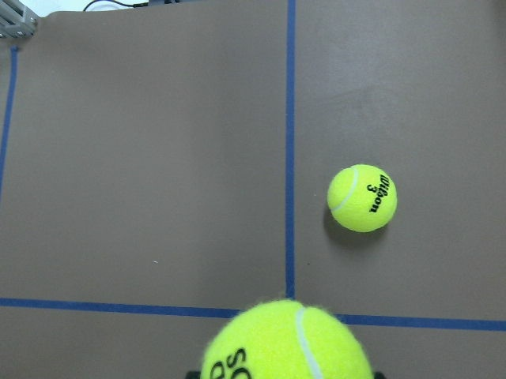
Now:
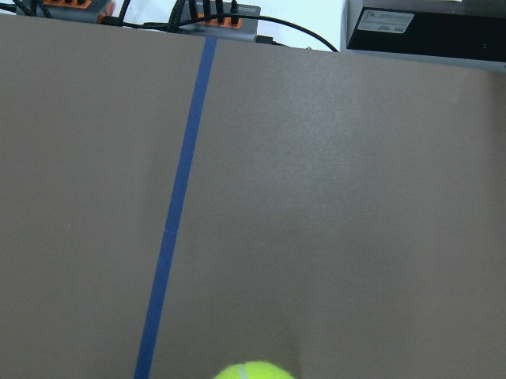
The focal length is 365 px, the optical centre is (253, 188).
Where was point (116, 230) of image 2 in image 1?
[258, 120]
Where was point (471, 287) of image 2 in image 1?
[491, 114]
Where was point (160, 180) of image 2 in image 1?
[278, 87]
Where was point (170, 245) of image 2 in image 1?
[292, 123]
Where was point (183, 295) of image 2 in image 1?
[306, 149]
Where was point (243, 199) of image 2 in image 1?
[332, 88]
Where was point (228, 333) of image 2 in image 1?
[336, 165]
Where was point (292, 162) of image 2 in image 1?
[360, 60]
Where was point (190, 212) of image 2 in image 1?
[301, 102]
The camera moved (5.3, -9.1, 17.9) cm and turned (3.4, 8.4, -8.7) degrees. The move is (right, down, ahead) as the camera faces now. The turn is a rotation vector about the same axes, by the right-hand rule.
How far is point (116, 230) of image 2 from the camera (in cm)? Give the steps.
In image 1: (258, 120)
Lens distortion: small
With the camera's turn undone = (258, 120) rotated by (-3.4, -8.4, 8.7) degrees = (213, 139)
Shift in x = 213 − 116 = 97 px
Pixels from centre = 213 − 253 = -40 px
Depth = (focal length × move right − pixels from centre × move ahead) ÷ shift = (365 × 5.3 − (-40) × 17.9) ÷ 97 = (1934.5 − (-716)) ÷ 97 = 2650.5 ÷ 97 = 27.3 cm
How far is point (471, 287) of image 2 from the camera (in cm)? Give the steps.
In image 1: (491, 114)
Lens distortion: small
With the camera's turn undone = (491, 114) rotated by (-3.4, -8.4, 8.7) degrees = (426, 171)
Shift in y = 171 − 287 = -116 px
Pixels from centre = 171 − 188 = -17 px
Depth = (focal length × move down − pixels from centre × move ahead) ÷ shift = (365 × (-9.1) − (-17) × 17.9) ÷ (-116) = (-3321.5 − (-304.3)) ÷ (-116) = -3017.2 ÷ (-116) = 26.0 cm
